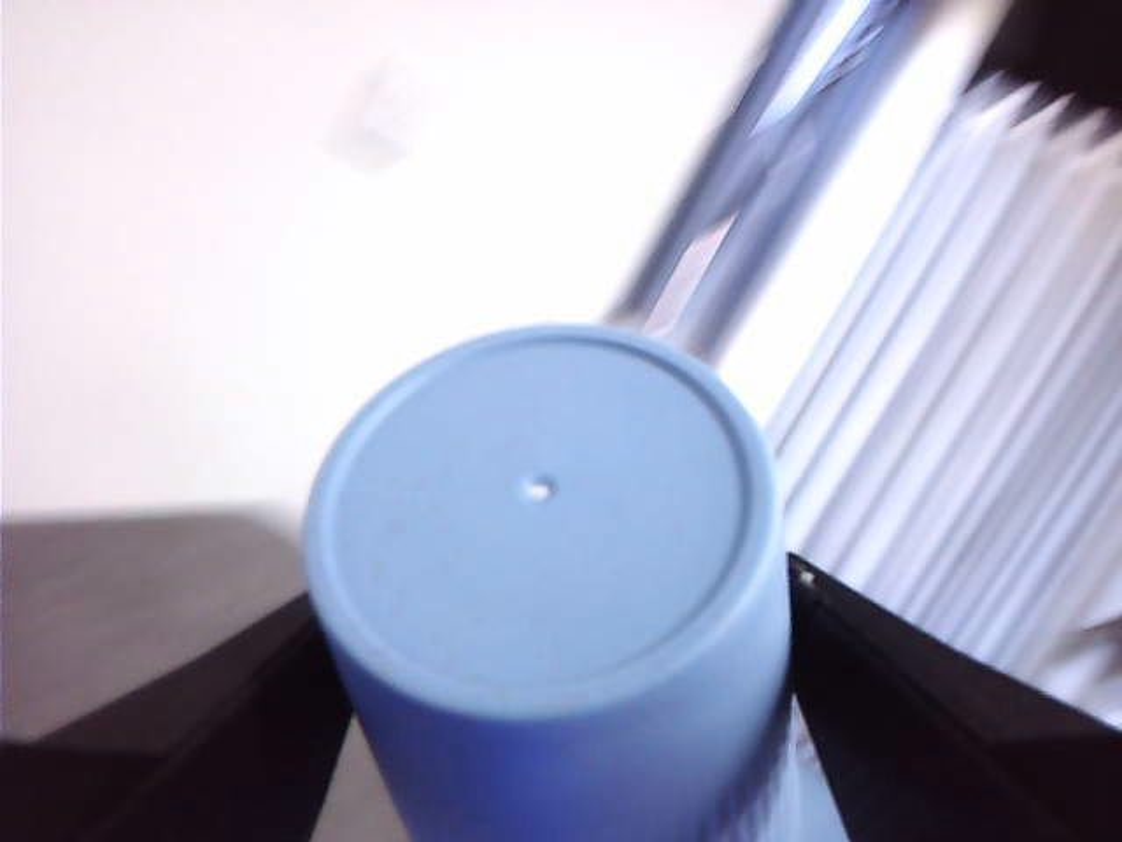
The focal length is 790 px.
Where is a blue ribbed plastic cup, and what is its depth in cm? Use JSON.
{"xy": [547, 570], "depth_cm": 8.9}
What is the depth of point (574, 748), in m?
0.082
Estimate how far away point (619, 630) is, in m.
0.084
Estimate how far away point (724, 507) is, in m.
0.092
